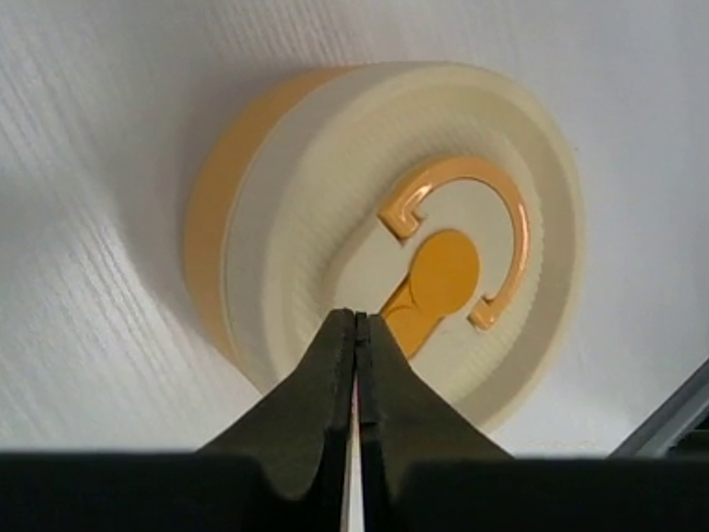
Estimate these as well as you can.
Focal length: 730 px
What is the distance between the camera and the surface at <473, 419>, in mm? approximately 224 millimeters
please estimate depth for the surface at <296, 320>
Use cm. approximately 18 centimeters
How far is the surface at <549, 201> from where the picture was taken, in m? approximately 0.23 meters
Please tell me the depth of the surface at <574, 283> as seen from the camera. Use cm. approximately 24 centimeters
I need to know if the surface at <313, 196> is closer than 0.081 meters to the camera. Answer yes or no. no
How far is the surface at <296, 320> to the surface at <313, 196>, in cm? approximately 3 centimeters
